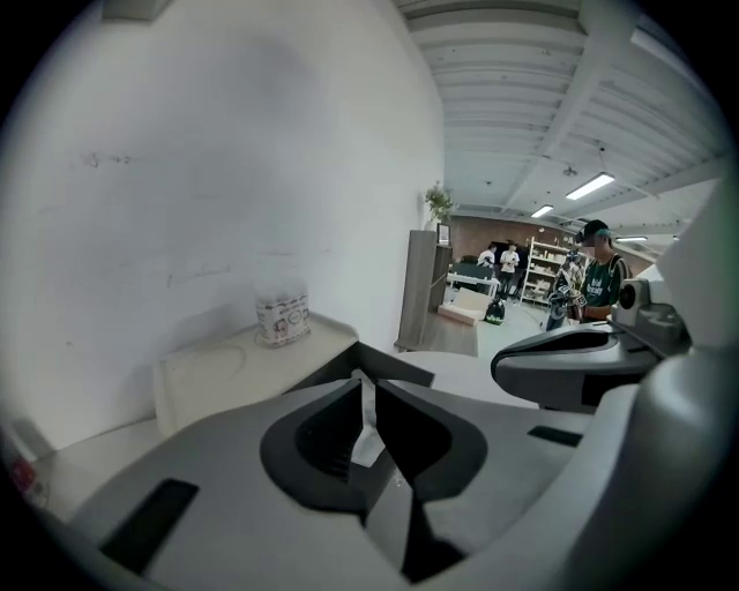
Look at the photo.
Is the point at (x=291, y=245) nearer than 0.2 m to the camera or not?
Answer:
No.
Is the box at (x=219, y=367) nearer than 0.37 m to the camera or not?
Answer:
Yes.
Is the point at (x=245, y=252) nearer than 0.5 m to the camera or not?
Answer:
Yes.
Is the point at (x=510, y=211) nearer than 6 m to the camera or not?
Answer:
Yes.
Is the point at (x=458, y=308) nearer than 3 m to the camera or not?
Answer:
Yes.
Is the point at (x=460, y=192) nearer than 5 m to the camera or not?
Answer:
Yes.
